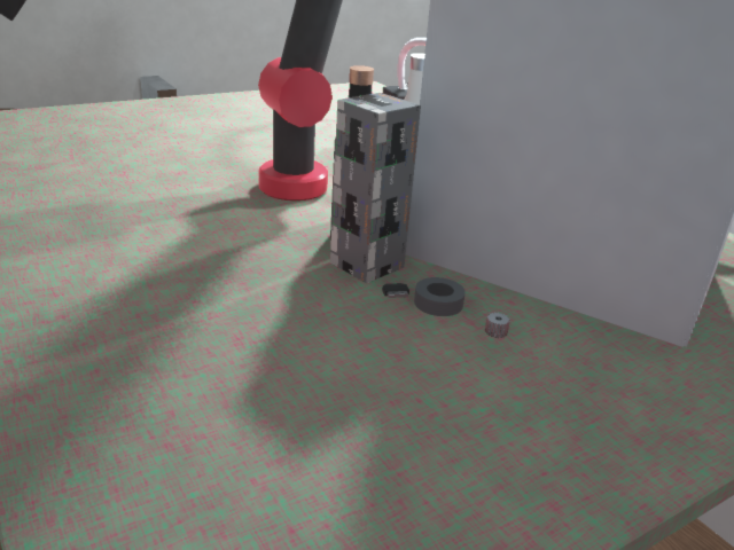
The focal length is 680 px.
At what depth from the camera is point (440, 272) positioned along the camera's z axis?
877mm

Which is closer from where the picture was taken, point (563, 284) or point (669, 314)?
point (669, 314)

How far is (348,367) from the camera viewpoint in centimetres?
68.5

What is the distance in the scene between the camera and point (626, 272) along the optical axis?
2.493 ft

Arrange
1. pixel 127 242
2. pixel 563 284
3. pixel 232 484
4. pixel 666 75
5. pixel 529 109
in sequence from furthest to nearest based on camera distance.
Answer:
pixel 127 242
pixel 563 284
pixel 529 109
pixel 666 75
pixel 232 484

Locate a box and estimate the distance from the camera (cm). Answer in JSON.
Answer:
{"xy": [373, 183], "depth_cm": 77.5}

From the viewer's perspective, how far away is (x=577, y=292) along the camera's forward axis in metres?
0.801

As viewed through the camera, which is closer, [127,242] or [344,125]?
[344,125]

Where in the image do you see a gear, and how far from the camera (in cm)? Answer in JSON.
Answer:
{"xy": [497, 324], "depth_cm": 74.1}

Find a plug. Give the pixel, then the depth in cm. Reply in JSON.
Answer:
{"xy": [396, 290], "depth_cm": 81.3}

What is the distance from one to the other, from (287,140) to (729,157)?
0.603 meters

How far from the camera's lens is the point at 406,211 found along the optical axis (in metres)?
0.837

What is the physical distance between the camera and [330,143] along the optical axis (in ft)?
4.299

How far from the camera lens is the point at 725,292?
2.880ft

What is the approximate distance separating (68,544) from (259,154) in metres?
0.856

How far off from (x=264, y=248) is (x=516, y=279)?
33.0 cm

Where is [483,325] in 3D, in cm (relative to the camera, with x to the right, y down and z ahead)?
(13.2, 5.8, 76.9)

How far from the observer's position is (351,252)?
0.840 metres

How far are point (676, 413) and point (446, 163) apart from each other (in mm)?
378

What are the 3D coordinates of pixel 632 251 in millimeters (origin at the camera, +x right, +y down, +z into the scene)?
(292, -26, 747)
